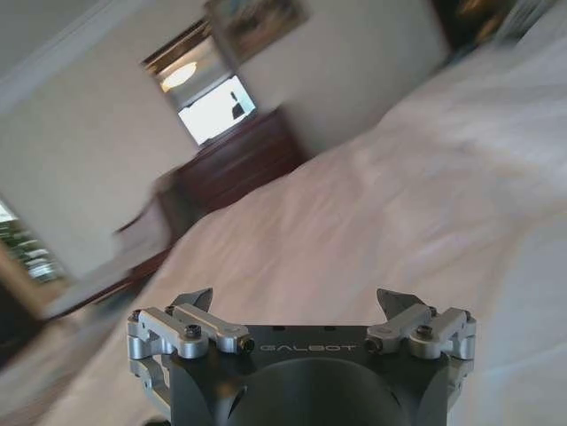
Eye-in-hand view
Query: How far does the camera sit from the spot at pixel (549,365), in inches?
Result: around 12.6 in
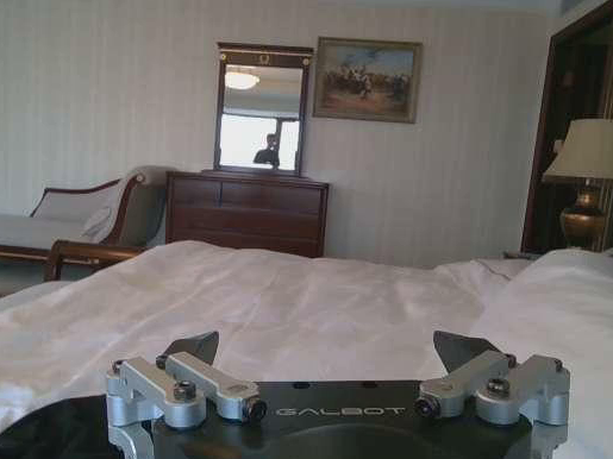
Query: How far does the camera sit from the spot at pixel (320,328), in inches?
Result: around 39.2 in
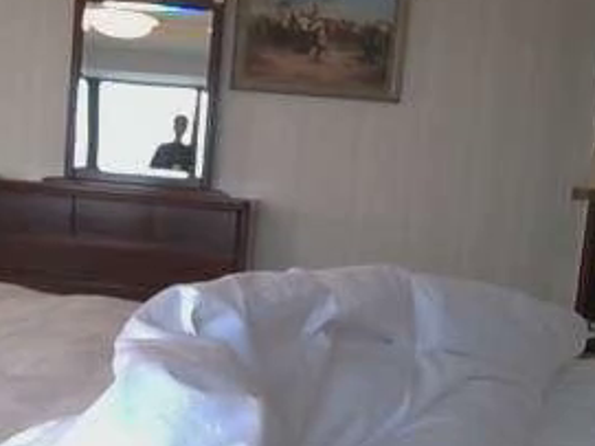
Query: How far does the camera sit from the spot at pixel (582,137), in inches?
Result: around 160.3 in
